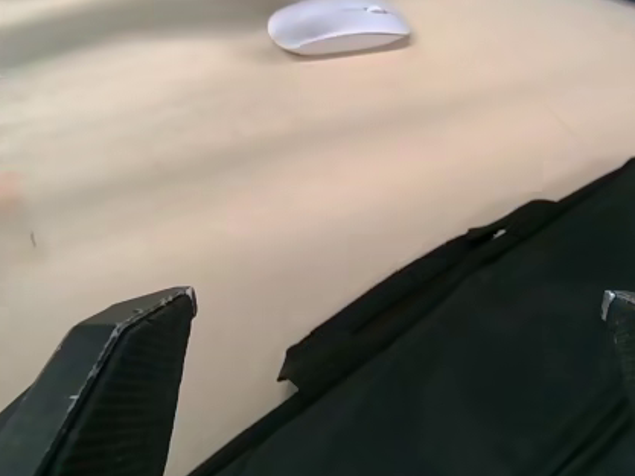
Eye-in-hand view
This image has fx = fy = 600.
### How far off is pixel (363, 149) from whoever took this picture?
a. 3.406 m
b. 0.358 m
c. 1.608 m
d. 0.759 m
b.

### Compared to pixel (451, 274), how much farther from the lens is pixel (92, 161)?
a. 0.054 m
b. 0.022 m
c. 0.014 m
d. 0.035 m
a.

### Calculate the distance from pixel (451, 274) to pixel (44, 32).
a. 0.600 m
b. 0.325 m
b.

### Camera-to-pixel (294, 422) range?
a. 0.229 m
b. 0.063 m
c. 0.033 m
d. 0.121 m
a.

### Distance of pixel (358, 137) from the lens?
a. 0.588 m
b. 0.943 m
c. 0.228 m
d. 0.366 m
d.

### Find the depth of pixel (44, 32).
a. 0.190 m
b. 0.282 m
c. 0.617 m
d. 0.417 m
d.

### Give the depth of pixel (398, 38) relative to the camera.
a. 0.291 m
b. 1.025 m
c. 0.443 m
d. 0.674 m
c.

